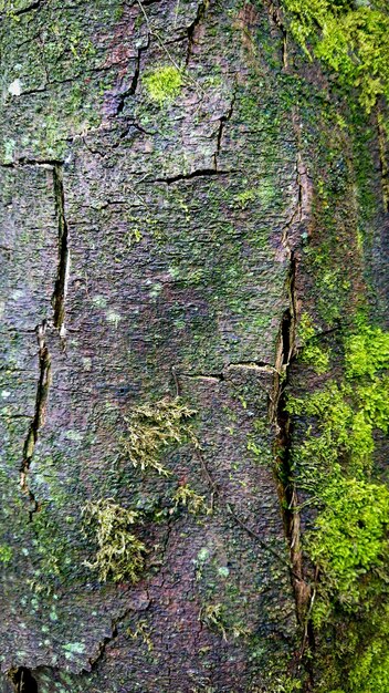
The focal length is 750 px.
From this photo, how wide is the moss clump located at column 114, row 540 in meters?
About 0.032 meters

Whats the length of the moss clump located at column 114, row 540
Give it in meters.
About 0.050 meters

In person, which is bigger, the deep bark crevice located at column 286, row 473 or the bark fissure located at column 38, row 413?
The deep bark crevice

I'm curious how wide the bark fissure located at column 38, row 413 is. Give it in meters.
About 0.007 meters

